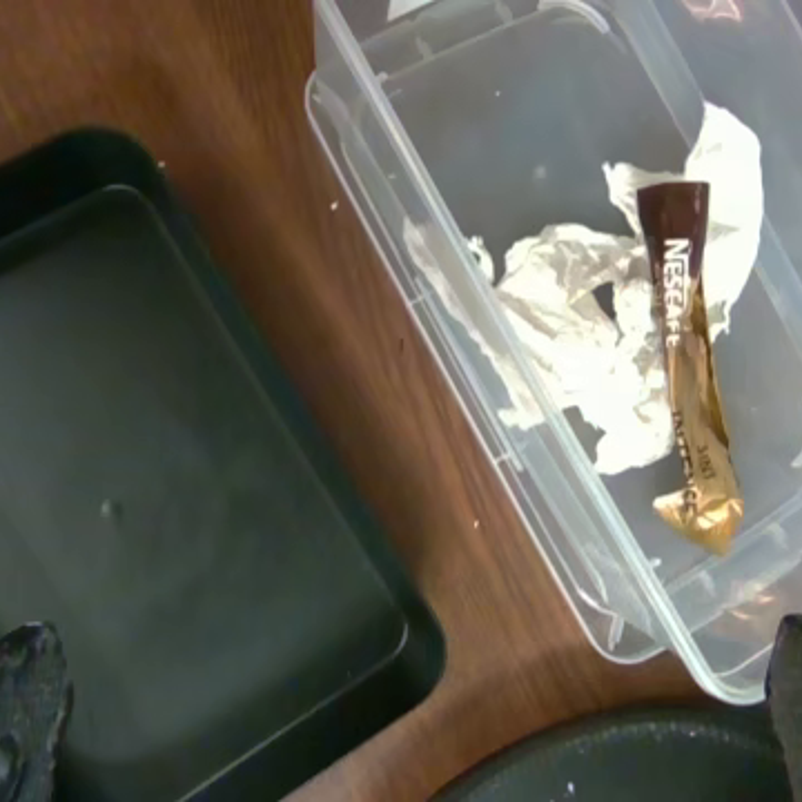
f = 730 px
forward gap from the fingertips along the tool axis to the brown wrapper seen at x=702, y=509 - 0.21 metres
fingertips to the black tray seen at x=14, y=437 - 0.28 metres
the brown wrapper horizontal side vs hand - right
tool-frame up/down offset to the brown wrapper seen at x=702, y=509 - 0.12 metres down
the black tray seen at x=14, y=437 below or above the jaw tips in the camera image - above
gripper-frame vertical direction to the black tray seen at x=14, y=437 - down
